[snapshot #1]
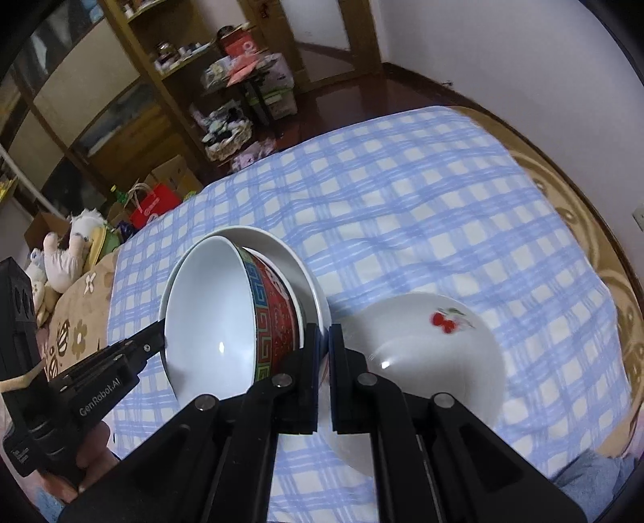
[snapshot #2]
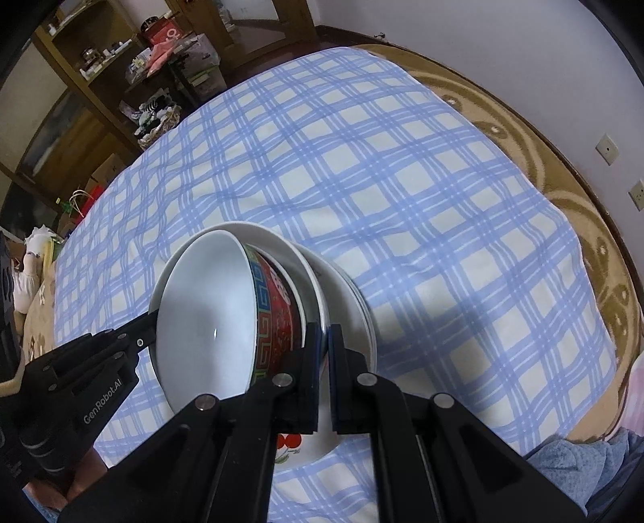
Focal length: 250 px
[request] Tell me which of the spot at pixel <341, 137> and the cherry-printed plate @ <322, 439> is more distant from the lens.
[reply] spot at pixel <341, 137>
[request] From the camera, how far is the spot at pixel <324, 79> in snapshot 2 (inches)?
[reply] 11.9
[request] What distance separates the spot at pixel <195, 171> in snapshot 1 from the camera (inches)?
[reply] 49.8
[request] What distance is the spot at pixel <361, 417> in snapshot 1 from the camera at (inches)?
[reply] 2.6
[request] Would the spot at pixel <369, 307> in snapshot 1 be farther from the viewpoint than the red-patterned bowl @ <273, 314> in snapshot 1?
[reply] Yes
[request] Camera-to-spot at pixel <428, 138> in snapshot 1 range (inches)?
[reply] 14.7
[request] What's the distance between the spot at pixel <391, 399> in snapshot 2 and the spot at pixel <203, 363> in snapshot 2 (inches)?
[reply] 5.4
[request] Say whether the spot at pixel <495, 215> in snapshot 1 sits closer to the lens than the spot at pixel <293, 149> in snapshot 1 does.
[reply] Yes
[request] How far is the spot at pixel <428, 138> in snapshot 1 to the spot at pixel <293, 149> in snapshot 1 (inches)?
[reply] 10.3
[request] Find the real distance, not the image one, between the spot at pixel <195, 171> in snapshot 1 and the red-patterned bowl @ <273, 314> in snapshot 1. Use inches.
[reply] 58.4
